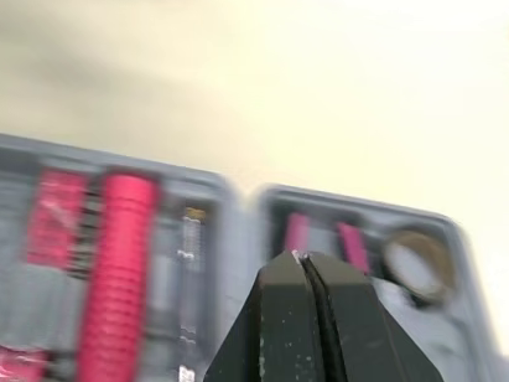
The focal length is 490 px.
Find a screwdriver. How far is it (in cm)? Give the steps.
Pixel: (112, 331)
Edges: (78, 346), (137, 352)
Span in the image = √((137 - 78)² + (352 - 346)²) = 59 px
Real span ≈ 2.1 cm
Depth = focal length × real span / span in the image = 490 × 2.1 / 59 = 17.4 cm
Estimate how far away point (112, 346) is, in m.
0.17
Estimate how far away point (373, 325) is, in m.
0.07
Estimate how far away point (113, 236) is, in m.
0.19
